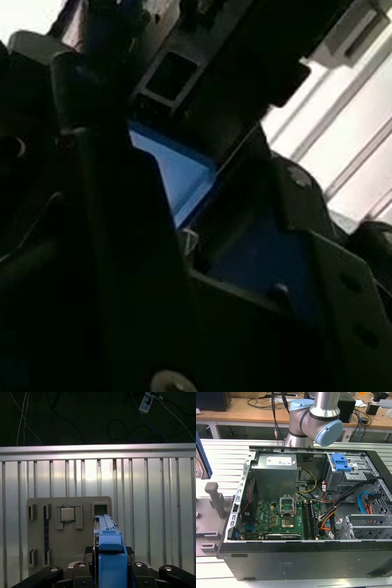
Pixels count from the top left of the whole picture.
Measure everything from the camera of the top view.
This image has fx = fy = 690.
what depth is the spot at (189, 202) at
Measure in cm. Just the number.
13.0
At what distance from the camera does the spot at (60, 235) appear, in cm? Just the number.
8.8
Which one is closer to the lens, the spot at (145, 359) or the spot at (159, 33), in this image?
spot at (145, 359)
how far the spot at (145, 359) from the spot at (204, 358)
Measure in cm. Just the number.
0.7
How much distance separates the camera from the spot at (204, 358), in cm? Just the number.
7.4
